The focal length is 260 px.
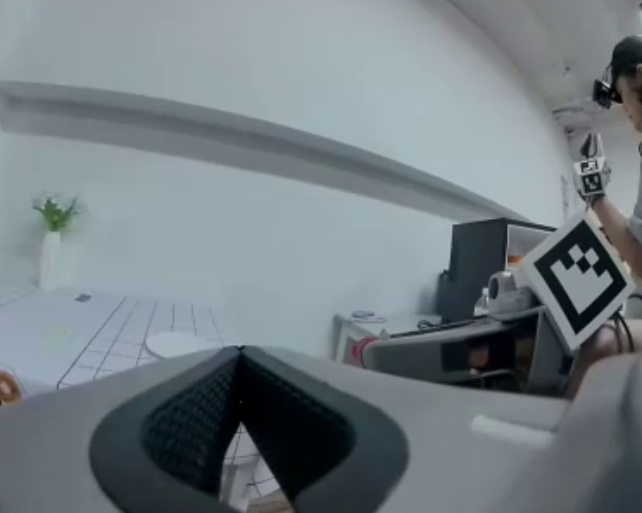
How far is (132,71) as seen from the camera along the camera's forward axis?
574 millimetres

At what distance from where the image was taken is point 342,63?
3.285 ft

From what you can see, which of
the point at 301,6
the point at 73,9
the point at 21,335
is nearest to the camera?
the point at 21,335

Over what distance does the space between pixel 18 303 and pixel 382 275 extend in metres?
1.495

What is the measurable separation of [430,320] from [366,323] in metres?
0.508

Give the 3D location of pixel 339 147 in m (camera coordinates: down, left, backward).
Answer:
(-0.458, -0.092, -1.073)

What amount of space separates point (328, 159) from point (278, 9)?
28.03 inches

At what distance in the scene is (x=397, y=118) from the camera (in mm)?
1182

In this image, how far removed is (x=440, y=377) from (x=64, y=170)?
113.2 cm

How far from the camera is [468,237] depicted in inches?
45.94

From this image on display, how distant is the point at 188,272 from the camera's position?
2.932 feet

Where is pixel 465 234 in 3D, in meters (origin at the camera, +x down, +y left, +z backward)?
(-0.090, -0.666, -1.193)

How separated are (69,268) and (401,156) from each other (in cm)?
147.8

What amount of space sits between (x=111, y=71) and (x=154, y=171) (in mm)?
393

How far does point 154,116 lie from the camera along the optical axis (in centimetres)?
75.3

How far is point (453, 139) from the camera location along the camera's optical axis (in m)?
1.434

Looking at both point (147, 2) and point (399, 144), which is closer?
point (147, 2)

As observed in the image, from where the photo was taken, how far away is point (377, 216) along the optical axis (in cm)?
134.5

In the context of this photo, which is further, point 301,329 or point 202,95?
point 301,329

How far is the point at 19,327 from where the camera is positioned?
324 millimetres

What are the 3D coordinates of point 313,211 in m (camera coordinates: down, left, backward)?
(-0.197, 0.030, -1.147)

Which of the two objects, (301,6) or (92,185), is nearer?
(92,185)

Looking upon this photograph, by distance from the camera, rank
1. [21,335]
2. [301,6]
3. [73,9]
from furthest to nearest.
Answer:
1. [301,6]
2. [73,9]
3. [21,335]
